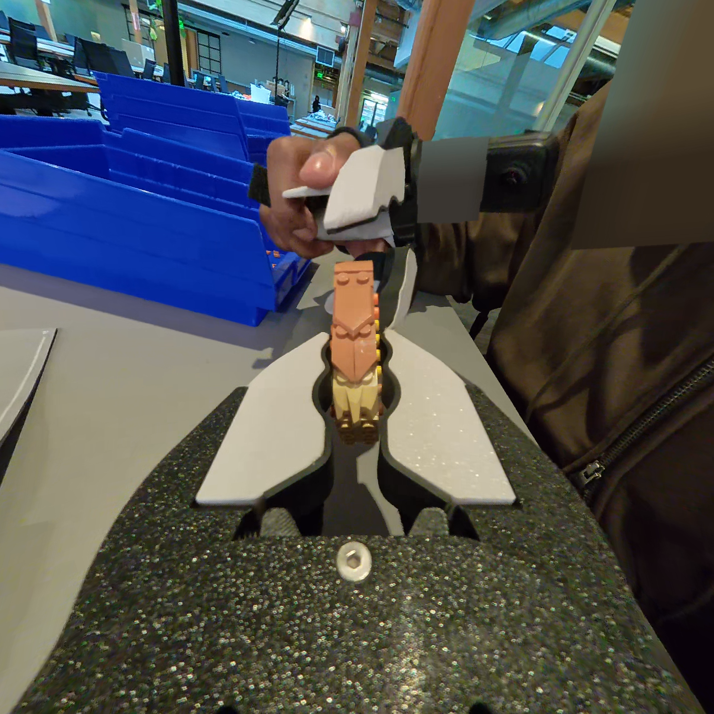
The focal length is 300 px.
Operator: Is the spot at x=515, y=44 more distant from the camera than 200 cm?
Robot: yes
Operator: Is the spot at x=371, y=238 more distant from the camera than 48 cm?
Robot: no
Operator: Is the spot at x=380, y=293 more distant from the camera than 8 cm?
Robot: yes
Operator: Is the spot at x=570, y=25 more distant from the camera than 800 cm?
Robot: no
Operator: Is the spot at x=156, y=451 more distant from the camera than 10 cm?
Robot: yes
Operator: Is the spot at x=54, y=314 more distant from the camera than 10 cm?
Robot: yes
